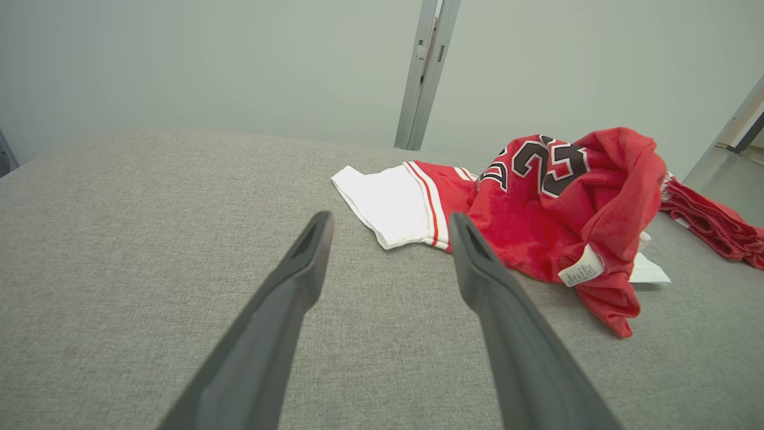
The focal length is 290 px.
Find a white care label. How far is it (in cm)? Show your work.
Pixel: (587, 269)
Endpoints: (567, 285), (597, 255)
Span in pixels = √((597 − 567)² + (285 − 255)²) = 42 px
Physical span ≈ 3.0 cm
Depth = focal length × physical span ÷ span in pixels = 290 × 3.0 ÷ 42 = 20.7 cm
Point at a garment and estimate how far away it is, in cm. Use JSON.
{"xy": [561, 203], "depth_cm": 25.2}
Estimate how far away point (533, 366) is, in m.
0.057
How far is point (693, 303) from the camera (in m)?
0.278
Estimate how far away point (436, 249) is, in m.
0.270
